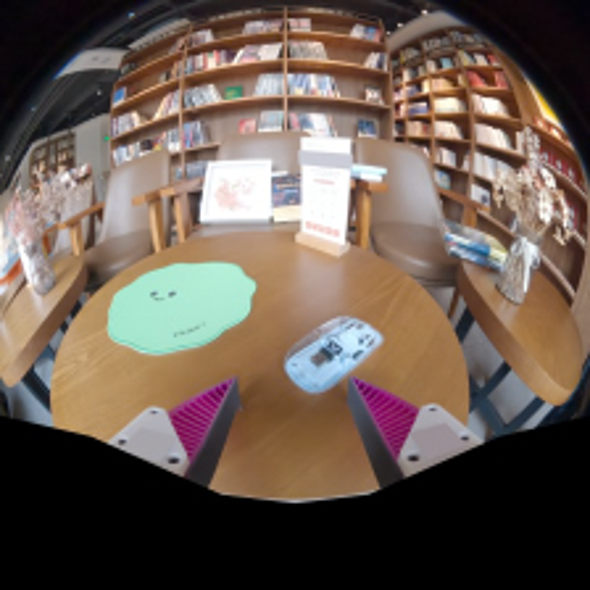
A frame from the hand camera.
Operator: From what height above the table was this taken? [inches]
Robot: 7.7 inches.
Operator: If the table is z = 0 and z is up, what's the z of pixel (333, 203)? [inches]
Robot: 3.7 inches.
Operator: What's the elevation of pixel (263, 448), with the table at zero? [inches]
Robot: 0.0 inches.
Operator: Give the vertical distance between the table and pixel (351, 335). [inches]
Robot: 0.8 inches.
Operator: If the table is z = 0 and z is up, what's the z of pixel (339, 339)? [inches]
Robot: 0.8 inches.
